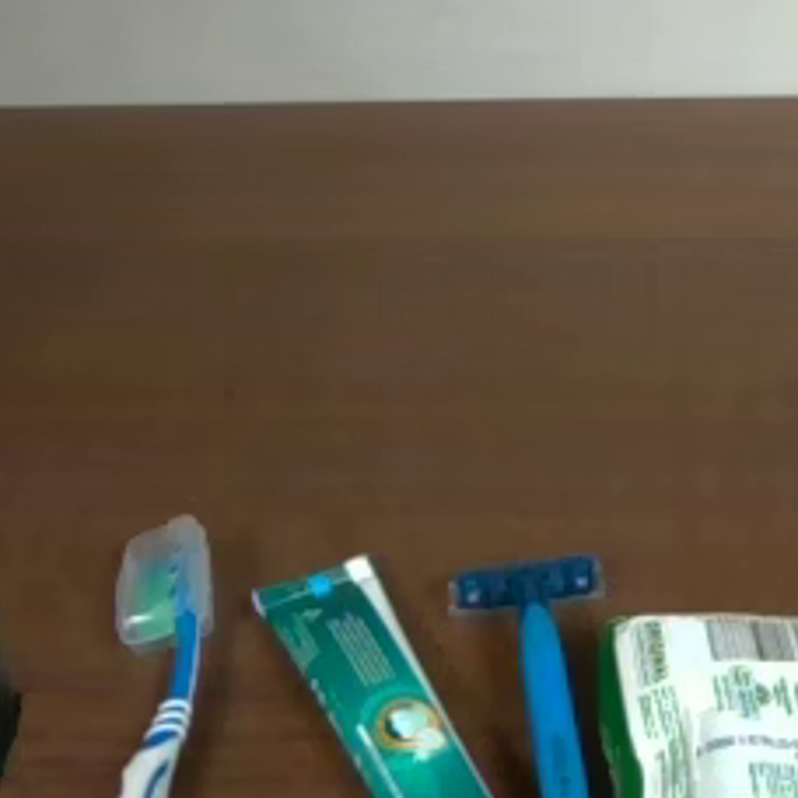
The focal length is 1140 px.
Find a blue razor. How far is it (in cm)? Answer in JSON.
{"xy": [526, 586], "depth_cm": 31.0}
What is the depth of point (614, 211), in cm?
51.5
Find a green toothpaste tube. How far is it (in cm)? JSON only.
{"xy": [330, 614], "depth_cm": 30.3}
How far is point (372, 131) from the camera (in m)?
0.596
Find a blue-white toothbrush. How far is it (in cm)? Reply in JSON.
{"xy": [166, 558], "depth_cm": 31.6}
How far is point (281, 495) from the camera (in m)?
0.359
